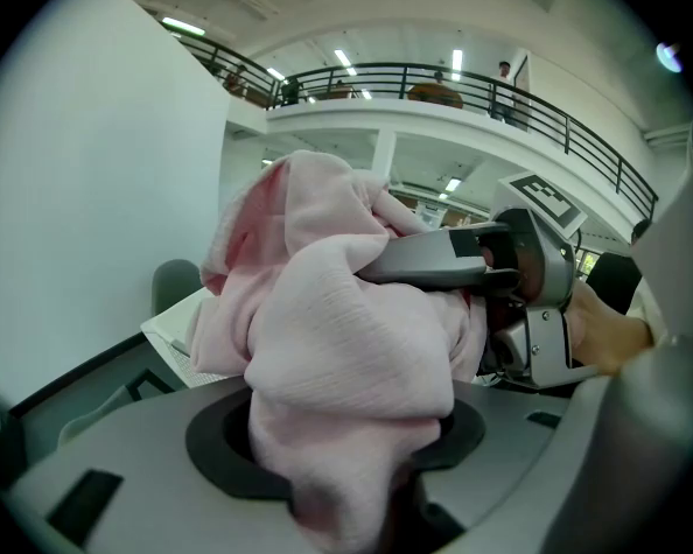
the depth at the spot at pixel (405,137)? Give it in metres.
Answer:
2.2 m
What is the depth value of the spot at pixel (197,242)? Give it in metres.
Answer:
1.3 m
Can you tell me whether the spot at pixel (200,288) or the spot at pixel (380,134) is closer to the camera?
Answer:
The spot at pixel (200,288)
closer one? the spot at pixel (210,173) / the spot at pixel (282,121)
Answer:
The spot at pixel (210,173)
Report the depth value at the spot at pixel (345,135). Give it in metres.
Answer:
3.4 m
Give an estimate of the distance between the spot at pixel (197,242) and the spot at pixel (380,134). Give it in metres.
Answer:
2.7 m
